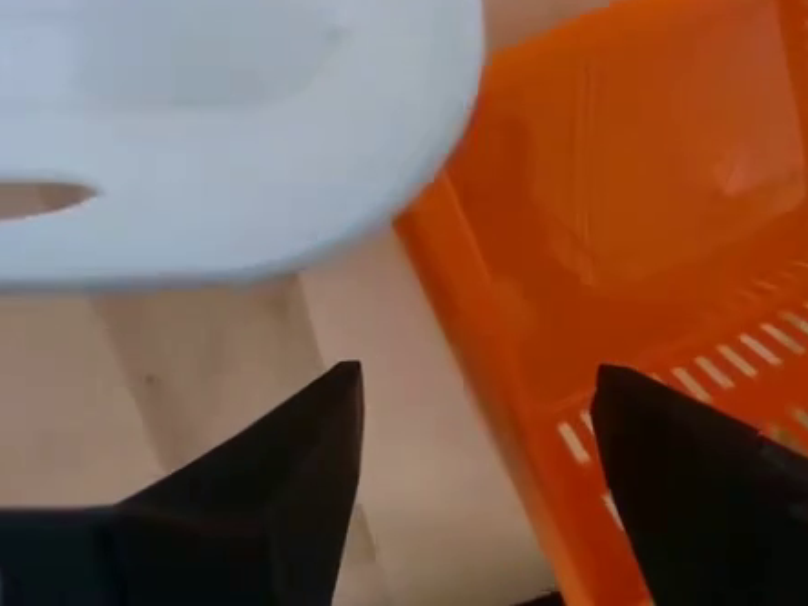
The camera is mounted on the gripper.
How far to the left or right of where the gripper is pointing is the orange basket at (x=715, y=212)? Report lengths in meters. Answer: 0.062 m right.
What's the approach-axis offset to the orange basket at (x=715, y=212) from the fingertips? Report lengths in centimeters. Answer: Approx. 5.2 cm.
